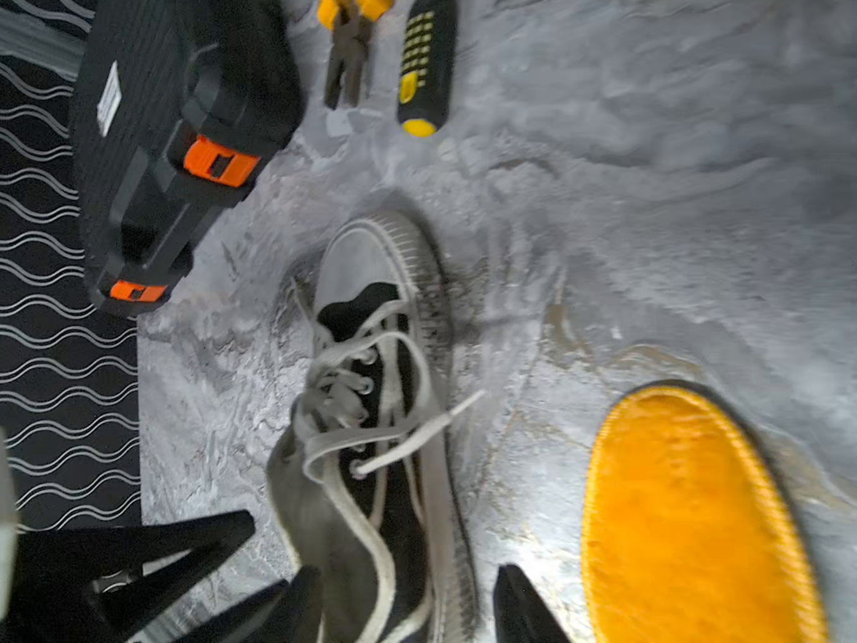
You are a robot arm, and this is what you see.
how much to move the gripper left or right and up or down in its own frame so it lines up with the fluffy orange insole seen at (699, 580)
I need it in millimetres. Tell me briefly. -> Go 112 mm to the right and 60 mm down.
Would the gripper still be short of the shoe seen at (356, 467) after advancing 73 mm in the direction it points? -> yes
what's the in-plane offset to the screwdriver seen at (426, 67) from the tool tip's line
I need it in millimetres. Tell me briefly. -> Approximately 6 mm to the right and 113 mm up.
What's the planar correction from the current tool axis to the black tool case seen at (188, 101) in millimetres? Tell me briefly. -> You'd go 162 mm to the left and 102 mm up.
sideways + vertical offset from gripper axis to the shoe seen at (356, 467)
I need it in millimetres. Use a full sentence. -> Move the gripper 28 mm to the left and 49 mm down.
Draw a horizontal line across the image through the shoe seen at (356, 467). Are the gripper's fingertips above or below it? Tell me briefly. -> The gripper's fingertips appear below the shoe seen at (356, 467) in the image.
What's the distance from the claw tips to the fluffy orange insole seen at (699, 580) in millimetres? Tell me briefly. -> It measures 136 mm.
